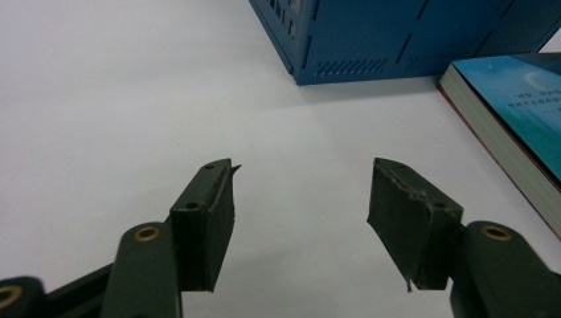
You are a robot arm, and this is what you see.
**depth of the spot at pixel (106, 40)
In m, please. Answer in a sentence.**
Relative to the camera, the spot at pixel (106, 40) sits at a depth of 0.235 m.

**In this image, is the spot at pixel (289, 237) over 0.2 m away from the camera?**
no

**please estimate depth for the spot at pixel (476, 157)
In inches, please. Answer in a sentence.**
The distance between the lens and the spot at pixel (476, 157) is 7.9 in.

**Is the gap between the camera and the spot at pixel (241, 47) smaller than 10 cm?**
no

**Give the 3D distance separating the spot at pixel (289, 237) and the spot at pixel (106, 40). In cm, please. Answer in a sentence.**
The spot at pixel (106, 40) lies at a distance from the spot at pixel (289, 237) of about 22.1 cm.

